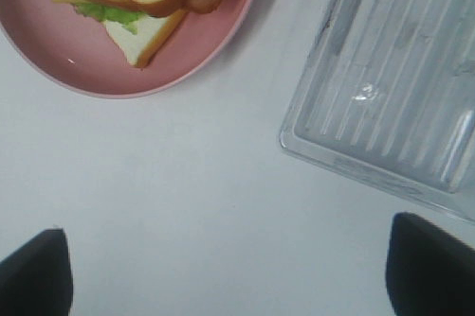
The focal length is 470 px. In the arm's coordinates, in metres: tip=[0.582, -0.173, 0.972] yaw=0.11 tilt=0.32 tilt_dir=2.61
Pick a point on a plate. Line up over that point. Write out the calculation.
Plate: pixel (64, 44)
Spot straight below the gripper: (294, 122)
Offset right in the picture ~ -0.172 m
Offset up in the picture ~ 0.052 m
Picture right, in the arm's axes = (cos(yaw), sin(yaw)) = (cos(0.11), sin(0.11)) = (0.994, 0.110)
Picture up, in the arm's axes = (-sin(yaw), cos(yaw)) = (-0.110, 0.994)
Move = offset right * picture right + offset up * picture up = -0.172 * (0.994, 0.110) + 0.052 * (-0.110, 0.994) = (-0.177, 0.033) m
Goal = tip + move = (0.582, -0.173) + (-0.177, 0.033) = (0.405, -0.140) m
Distance to move = sqrt((-0.177)**2 + 0.033**2) = 0.180 m
Lined up already (within 0.02 m)? 0.180 >= 0.02, so no
